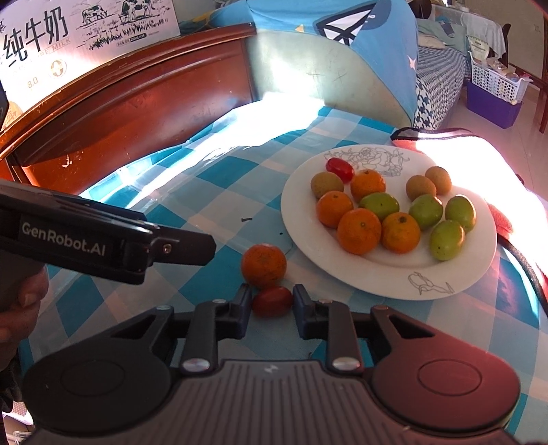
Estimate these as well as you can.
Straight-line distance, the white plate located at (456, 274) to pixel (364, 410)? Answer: They're about 6.0 inches apart.
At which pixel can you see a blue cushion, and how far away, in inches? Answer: (383, 51), 10.7 inches
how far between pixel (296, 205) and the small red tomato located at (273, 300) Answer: Somewhere around 3.8 inches.
